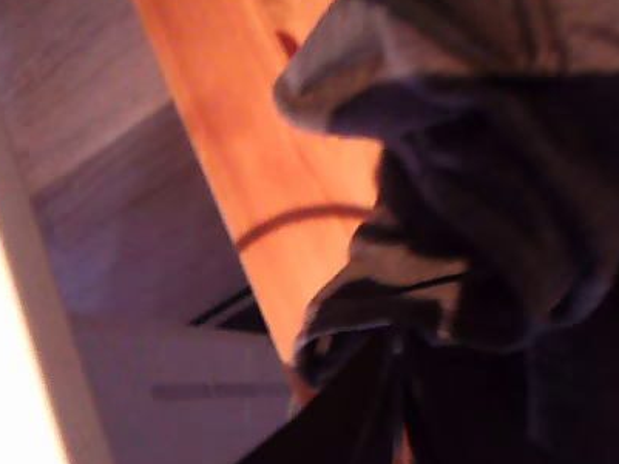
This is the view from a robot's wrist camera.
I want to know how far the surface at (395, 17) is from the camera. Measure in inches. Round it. The surface at (395, 17) sits about 5in away.
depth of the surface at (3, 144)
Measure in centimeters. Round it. About 29cm.
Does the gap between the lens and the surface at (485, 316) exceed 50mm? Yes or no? Yes.
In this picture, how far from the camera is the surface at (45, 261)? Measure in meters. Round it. 0.27m or so.
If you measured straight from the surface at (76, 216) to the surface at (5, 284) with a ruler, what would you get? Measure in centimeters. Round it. My estimate is 109cm.
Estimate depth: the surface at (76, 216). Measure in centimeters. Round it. Looks like 130cm.
